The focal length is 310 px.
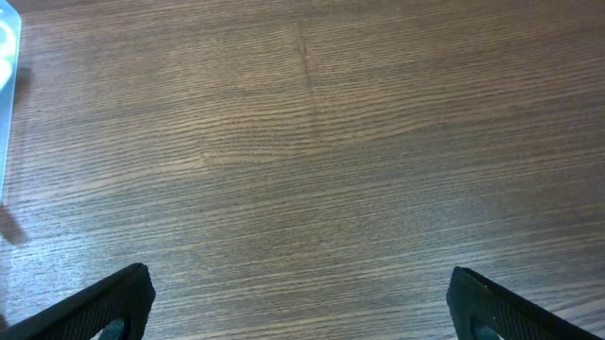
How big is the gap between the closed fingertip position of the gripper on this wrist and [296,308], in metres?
0.08

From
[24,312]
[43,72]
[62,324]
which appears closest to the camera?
[62,324]

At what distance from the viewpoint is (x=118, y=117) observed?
0.653 feet

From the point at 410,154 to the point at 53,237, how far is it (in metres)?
0.22

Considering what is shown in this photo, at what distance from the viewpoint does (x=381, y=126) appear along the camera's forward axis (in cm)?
20.0

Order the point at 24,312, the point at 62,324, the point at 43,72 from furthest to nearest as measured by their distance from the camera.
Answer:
1. the point at 43,72
2. the point at 24,312
3. the point at 62,324

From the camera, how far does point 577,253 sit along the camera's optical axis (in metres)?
0.18

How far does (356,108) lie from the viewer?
204 mm

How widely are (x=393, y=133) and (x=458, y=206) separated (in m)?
0.06

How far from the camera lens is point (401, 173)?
0.19 meters

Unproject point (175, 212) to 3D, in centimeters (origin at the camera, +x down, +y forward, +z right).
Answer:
(2.6, 18.1, -7.3)

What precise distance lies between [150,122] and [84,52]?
0.08 metres

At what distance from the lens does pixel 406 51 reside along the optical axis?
0.22 m

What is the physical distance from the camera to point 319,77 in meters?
0.21

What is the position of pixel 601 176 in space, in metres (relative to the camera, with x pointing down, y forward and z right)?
(0.005, 0.191, 0.190)

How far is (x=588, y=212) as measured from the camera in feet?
0.60

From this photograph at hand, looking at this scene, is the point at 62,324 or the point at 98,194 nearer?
the point at 62,324

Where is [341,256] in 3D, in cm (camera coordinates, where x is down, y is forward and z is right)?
(5.0, 17.5, 2.4)

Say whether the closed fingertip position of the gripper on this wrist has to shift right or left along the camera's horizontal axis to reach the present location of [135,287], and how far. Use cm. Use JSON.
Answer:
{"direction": "left", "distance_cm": 4.6}

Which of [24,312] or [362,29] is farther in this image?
[362,29]

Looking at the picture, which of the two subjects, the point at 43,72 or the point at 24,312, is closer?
the point at 24,312

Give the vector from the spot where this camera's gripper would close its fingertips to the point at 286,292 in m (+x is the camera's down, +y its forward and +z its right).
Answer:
(0.033, 0.074, -0.007)

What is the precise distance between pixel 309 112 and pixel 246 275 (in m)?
0.11

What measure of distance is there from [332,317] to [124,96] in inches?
7.49

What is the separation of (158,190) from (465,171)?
190 millimetres

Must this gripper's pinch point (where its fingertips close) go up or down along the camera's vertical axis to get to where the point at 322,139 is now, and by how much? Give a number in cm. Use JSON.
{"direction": "up", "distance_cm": 5.4}

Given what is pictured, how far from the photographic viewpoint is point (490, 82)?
21.1 cm
